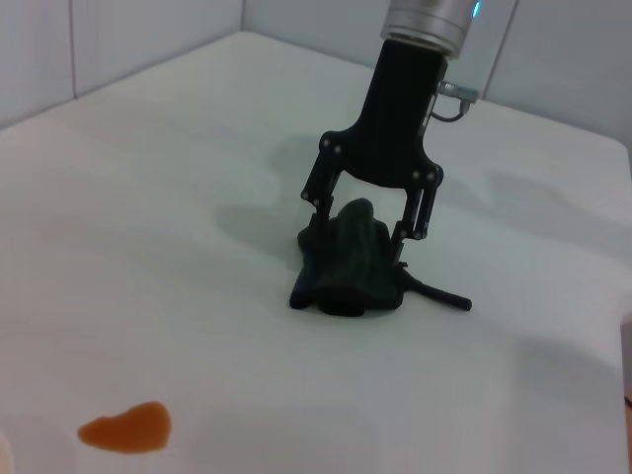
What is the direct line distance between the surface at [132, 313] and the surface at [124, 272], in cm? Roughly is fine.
4 centimetres

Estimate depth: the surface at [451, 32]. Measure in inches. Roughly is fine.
16 inches

